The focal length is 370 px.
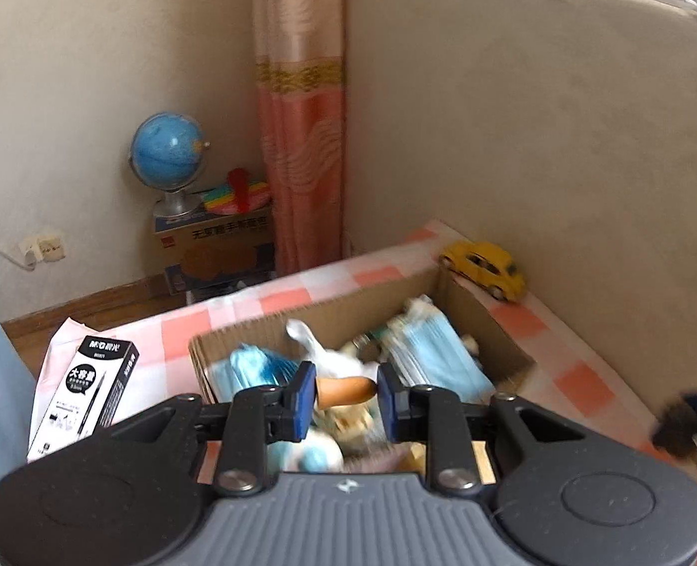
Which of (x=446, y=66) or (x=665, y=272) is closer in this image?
(x=665, y=272)

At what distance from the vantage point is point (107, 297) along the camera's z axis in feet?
3.663

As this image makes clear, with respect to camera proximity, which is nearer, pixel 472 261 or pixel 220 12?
pixel 472 261

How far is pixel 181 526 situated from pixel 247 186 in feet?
3.561

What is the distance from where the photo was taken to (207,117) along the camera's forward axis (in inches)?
38.49

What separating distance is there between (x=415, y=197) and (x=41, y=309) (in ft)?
4.317

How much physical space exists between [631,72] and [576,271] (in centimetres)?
22.2

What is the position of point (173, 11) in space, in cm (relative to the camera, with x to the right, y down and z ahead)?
(-48.1, -74.7, 73.9)

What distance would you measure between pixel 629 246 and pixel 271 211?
858mm

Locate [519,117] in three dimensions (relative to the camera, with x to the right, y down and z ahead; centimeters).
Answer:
(19.7, -19.1, 36.9)

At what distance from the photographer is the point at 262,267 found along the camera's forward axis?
1.073 m

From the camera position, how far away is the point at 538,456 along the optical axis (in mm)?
62

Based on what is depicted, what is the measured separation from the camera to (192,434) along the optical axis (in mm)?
76

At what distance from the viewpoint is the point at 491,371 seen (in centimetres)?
29.7

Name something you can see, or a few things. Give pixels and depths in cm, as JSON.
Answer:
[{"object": "black-and-white pen box", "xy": [84, 392], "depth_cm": 26.8}]

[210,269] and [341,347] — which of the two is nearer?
[341,347]

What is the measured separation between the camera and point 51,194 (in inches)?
33.52

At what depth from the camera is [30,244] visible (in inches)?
34.77
